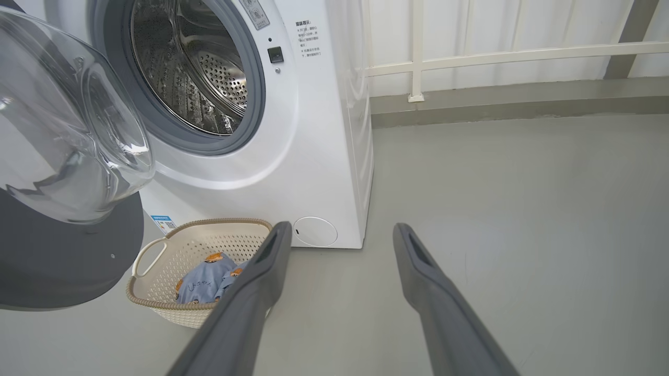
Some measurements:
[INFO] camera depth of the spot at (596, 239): 55 centimeters
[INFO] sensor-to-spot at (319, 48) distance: 37 centimeters
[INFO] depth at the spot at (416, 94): 116 centimeters
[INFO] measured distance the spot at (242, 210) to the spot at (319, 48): 40 centimeters
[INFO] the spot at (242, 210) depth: 61 centimeters
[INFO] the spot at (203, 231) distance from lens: 64 centimeters
